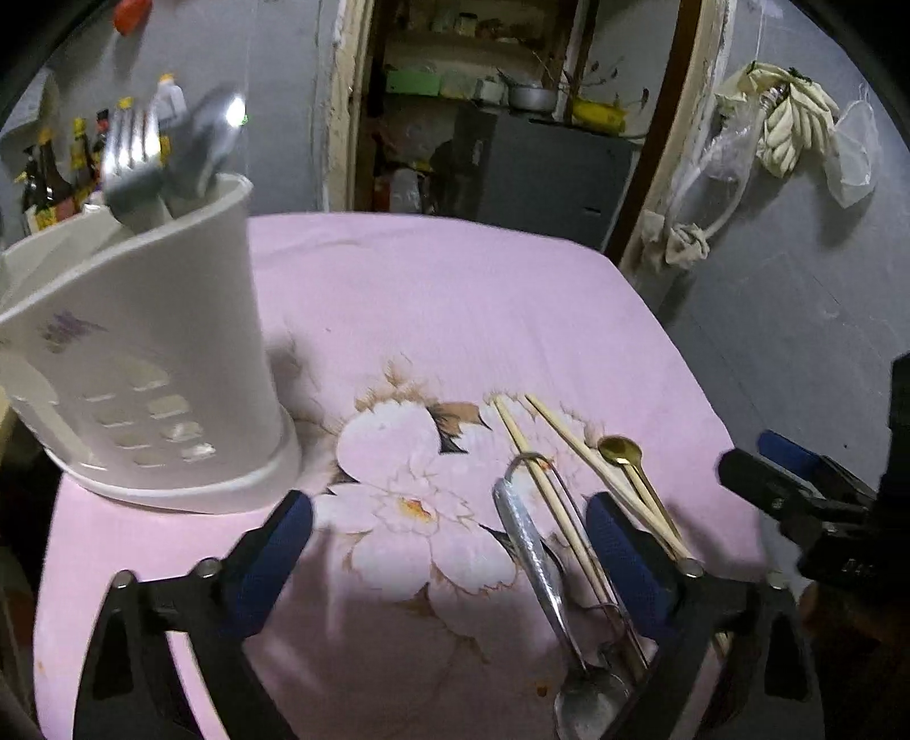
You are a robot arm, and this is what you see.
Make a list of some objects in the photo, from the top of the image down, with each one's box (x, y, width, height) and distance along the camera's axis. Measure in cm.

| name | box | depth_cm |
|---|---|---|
| yellow bowl | [572, 98, 54, 36] | 79.4 |
| gray refrigerator | [440, 106, 195, 142] | 86.3 |
| clear plastic bag | [389, 167, 33, 47] | 135.0 |
| wooden chopstick | [526, 394, 166, 164] | 16.1 |
| wooden chopstick | [493, 397, 121, 206] | 13.6 |
| metal spoon | [597, 435, 84, 104] | 19.1 |

